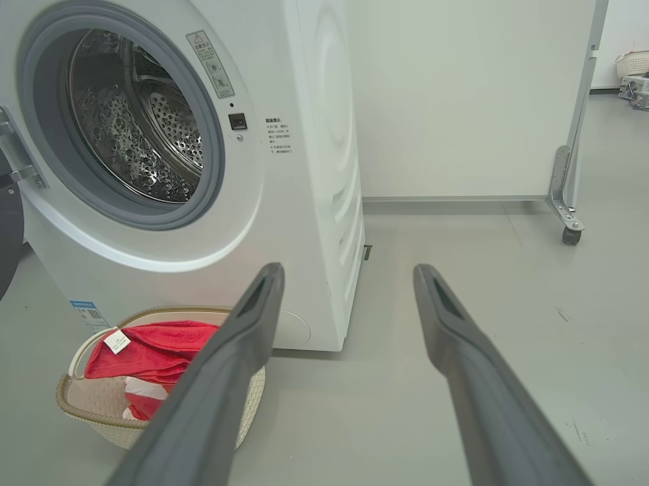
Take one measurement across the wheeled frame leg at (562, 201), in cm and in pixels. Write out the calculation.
True span ≈ 26.3 cm
Endpoints: (555, 154), (569, 244)
Apparent span = √((569 − 555)² + (244 − 154)²) = 91 px
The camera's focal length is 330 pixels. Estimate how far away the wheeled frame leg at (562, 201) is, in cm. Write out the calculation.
Depth = focal length × true span / apparent span = 330 × 26.3 / 91 = 95.4 cm
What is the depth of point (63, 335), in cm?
81.1
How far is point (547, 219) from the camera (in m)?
1.028
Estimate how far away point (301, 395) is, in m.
0.601
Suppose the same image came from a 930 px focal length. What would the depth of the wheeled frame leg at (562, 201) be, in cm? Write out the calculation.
Depth = focal length × true span / apparent span = 930 × 26.3 / 91 = 268.8 cm
